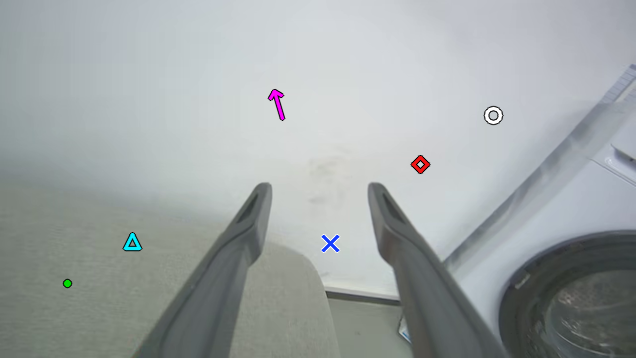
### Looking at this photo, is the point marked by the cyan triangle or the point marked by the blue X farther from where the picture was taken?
The point marked by the blue X

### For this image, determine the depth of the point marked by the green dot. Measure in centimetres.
24.6cm

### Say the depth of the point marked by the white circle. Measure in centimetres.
52.3cm

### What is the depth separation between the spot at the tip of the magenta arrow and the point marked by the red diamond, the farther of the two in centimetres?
12.3cm

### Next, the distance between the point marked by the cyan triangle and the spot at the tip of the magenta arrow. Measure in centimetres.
32.3cm

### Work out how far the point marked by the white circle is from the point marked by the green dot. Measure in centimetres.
75.0cm

